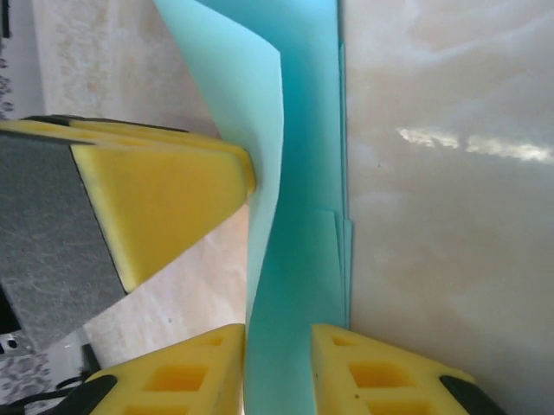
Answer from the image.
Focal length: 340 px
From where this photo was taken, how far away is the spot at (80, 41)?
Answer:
269 millimeters
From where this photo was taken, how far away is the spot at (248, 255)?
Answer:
116 millimeters
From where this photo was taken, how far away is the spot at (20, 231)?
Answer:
66 millimeters
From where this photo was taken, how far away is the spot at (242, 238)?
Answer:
123 millimeters
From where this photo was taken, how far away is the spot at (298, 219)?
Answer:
97 millimeters
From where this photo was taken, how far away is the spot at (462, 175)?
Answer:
63 millimeters
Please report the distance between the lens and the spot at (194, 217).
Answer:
84 millimeters
